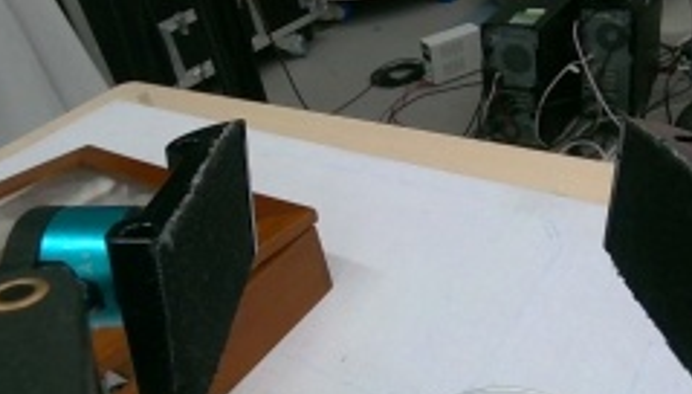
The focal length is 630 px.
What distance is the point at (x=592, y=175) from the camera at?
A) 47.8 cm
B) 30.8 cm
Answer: A) 47.8 cm
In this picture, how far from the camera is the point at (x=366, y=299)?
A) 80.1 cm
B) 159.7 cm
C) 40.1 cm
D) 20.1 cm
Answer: C) 40.1 cm
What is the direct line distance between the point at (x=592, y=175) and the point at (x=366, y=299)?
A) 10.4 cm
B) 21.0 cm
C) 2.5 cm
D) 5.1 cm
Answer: B) 21.0 cm
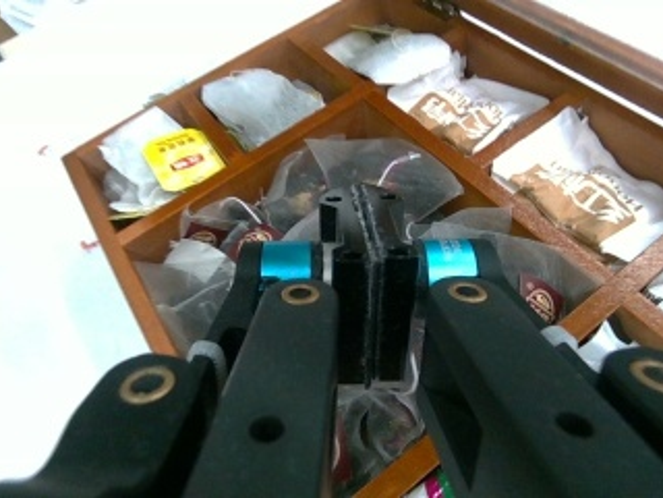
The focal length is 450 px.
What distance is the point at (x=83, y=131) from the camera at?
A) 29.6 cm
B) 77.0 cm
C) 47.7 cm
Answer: A) 29.6 cm
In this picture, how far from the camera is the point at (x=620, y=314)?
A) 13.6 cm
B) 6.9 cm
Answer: A) 13.6 cm
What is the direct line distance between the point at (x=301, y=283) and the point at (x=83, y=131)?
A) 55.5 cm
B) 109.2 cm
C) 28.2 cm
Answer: C) 28.2 cm
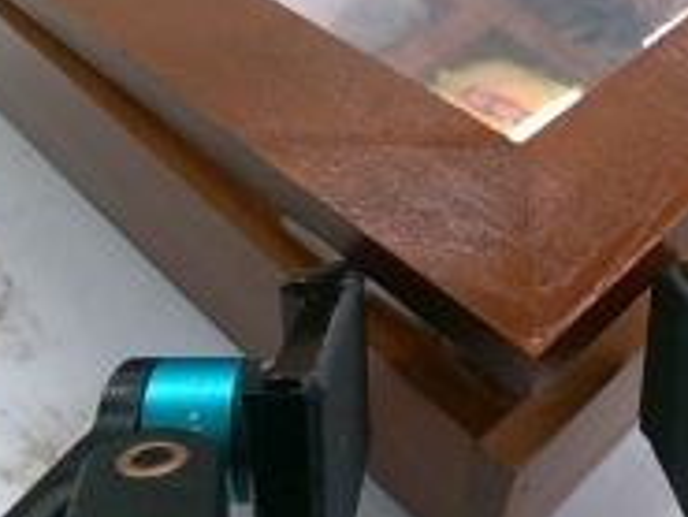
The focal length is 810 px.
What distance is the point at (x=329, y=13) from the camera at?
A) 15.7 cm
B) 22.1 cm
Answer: A) 15.7 cm
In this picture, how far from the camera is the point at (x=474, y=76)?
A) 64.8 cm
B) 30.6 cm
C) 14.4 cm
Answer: C) 14.4 cm
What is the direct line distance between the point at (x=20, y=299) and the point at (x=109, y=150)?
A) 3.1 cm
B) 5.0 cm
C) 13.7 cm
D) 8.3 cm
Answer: B) 5.0 cm
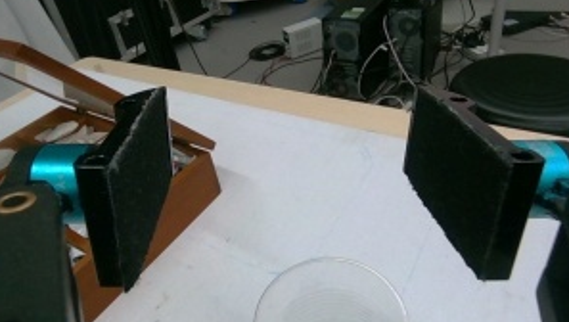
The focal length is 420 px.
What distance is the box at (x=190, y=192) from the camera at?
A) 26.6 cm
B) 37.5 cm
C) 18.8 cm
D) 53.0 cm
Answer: B) 37.5 cm
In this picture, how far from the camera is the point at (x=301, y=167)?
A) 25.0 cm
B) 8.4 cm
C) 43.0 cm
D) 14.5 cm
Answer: C) 43.0 cm
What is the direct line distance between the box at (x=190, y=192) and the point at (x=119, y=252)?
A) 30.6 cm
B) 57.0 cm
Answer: A) 30.6 cm
